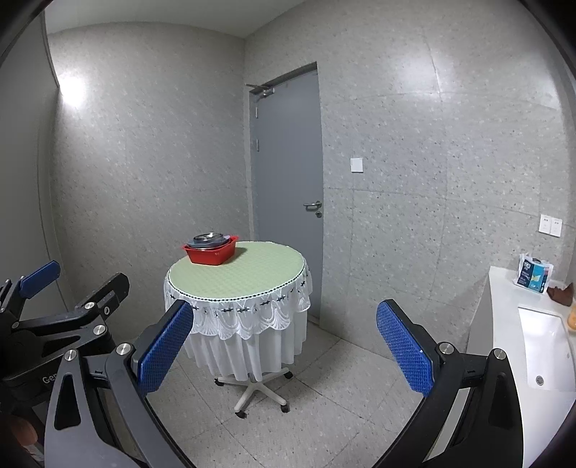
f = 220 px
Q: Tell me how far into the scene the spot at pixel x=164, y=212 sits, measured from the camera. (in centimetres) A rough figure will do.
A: About 142 cm.
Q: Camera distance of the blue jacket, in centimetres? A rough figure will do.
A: I can't spot any blue jacket.
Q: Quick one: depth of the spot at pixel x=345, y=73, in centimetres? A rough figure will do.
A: About 94 cm.
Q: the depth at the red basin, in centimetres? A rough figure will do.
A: About 70 cm.
